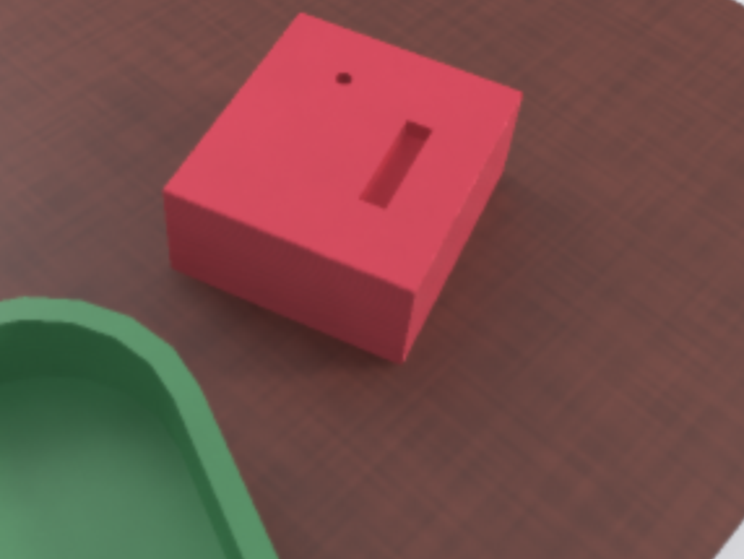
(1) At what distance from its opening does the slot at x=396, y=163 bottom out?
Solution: 0.6 cm
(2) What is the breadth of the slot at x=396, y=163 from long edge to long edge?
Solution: 0.9 cm
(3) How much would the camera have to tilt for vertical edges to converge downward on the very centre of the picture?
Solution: 37 degrees
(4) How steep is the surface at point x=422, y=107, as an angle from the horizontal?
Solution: 1 degree
